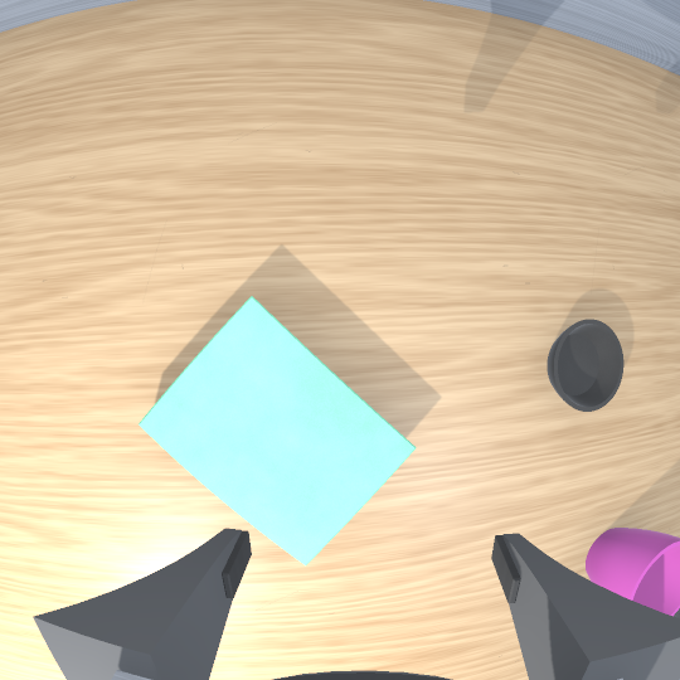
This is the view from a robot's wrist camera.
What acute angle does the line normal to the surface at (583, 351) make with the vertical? ~0 degrees
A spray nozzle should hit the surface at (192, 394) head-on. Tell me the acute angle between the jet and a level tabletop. ~90 degrees
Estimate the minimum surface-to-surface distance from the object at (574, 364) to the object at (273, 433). ~0.107m
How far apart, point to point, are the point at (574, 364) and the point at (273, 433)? ~0.219m
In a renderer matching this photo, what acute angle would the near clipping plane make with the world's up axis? ~83 degrees
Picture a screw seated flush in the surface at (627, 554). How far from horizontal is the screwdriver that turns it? ~8 degrees
